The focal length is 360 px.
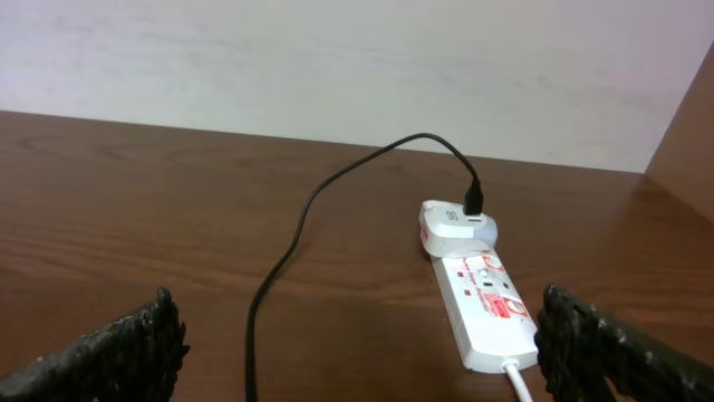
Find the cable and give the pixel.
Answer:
(292, 241)

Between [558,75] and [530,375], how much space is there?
19.08 inches

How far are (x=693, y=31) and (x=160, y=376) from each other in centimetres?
77.8

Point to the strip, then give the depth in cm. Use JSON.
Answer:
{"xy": [481, 309], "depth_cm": 29.6}

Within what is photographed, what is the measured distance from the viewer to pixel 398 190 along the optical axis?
50.4 centimetres

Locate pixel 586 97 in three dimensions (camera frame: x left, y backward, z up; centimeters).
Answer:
(-38.3, -59.1, 16.7)

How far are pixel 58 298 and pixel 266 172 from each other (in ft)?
0.90

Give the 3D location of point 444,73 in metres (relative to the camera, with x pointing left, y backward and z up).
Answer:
(-0.143, -0.568, 0.198)

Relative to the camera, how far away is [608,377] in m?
0.07

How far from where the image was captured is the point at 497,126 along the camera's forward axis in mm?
614

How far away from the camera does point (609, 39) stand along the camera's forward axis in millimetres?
547

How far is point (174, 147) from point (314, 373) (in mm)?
429

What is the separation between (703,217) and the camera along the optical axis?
0.53 m

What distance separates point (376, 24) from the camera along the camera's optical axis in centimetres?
53.1

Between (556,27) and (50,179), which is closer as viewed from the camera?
(50,179)

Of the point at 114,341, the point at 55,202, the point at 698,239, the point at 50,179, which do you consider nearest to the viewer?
the point at 114,341

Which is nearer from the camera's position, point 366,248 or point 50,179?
point 366,248

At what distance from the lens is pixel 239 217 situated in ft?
1.37

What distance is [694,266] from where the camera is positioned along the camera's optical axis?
42.3 cm
